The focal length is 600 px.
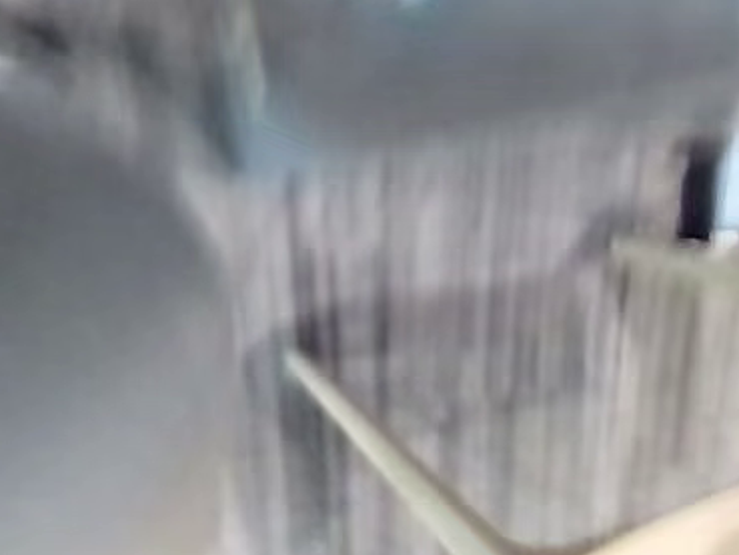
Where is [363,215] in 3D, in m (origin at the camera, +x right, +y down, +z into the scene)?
(-0.008, -0.068, 0.701)

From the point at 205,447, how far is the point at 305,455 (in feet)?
2.095

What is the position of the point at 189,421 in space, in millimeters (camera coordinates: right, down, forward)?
(-36, 29, 116)

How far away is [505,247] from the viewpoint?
770mm

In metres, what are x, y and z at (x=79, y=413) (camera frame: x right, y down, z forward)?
(-0.050, 0.023, 0.098)

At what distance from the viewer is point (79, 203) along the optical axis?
0.499 ft

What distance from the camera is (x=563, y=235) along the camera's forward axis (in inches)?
31.14

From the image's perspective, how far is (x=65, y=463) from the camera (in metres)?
0.089

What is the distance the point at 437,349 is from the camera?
764mm

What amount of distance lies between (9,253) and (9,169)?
0.043 metres

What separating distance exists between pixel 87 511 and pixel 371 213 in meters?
0.627

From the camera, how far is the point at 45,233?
12.9 cm

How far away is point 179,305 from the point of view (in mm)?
143

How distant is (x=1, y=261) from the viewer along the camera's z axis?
111 mm

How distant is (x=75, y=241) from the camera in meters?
0.135
